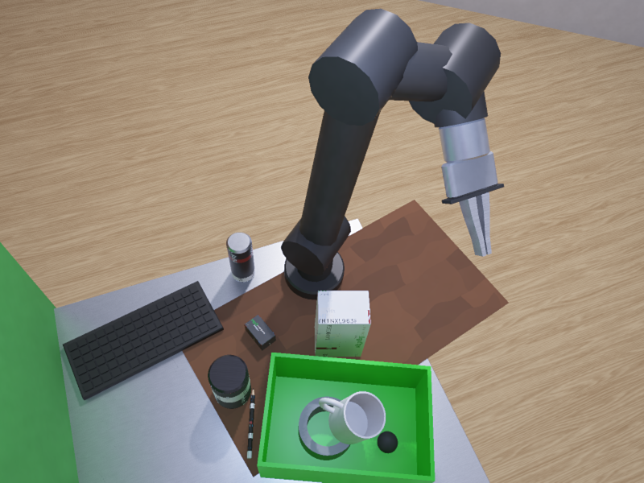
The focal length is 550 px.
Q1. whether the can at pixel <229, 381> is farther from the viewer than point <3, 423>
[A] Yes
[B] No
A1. A

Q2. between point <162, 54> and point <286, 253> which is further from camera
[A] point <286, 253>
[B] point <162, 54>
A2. B

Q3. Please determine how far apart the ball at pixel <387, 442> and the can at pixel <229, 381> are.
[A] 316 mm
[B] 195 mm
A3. A

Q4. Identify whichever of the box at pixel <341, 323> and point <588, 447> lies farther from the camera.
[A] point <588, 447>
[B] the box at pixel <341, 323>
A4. A

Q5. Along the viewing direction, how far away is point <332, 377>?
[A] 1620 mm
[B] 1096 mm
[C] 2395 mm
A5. B

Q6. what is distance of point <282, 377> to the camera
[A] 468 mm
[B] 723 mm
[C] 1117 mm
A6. C

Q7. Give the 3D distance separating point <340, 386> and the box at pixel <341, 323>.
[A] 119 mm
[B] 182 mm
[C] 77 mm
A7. B

